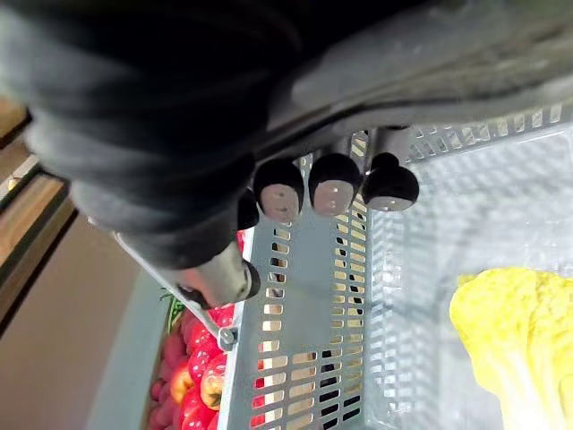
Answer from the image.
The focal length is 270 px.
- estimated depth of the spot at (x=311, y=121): 0.07 meters
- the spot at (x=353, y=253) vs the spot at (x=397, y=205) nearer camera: The spot at (x=397, y=205)
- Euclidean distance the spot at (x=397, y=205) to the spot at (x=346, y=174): 0.03 meters
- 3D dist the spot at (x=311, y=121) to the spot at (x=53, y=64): 0.05 meters
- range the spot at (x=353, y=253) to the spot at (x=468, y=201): 0.12 meters
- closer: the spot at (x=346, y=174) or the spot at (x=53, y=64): The spot at (x=53, y=64)
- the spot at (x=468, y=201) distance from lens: 0.26 meters
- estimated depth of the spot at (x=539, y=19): 0.05 meters
